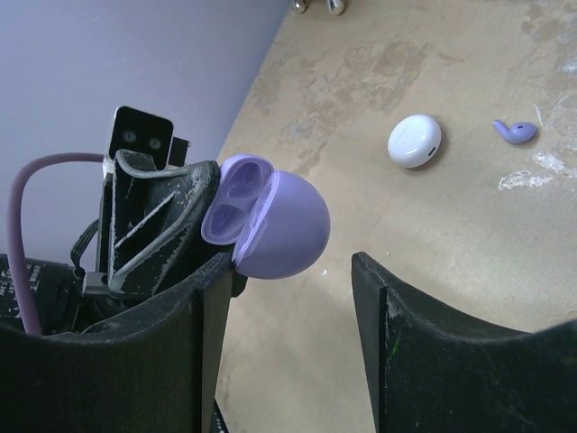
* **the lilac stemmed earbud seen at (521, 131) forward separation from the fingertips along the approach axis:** 5 inches
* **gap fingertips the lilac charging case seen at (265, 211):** 1 inch
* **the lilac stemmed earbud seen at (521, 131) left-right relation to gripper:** right
